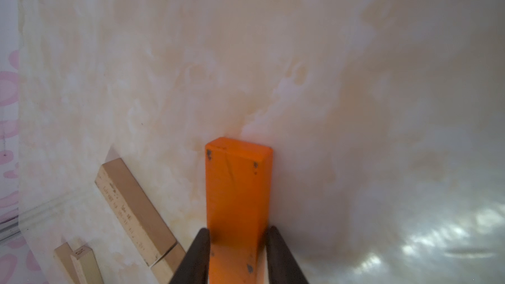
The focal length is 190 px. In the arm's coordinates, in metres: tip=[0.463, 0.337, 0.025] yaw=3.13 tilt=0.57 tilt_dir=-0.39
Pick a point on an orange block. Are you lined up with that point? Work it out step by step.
Orange block: pixel (238, 193)
Spot straight below the gripper: (236, 239)
Error right in the picture: about 0.005 m
Error up in the picture: about 0.029 m
Picture right, in the arm's axes = (cos(yaw), sin(yaw)) = (cos(3.13), sin(3.13)) = (-1.000, 0.012)
Picture up, in the arm's axes = (-sin(yaw), cos(yaw)) = (-0.012, -1.000)
Move = error right * picture right + error up * picture up = 0.005 * (-1.000, 0.012) + 0.029 * (-0.012, -1.000) = (-0.005, -0.029) m
Goal = tip + move = (0.463, 0.337) + (-0.005, -0.029) = (0.458, 0.308) m
Length of the move = sqrt((-0.005)^2 + (-0.029)^2) = 0.029 m
Lined up (within 0.02 m)? 0.029 >= 0.02, so no
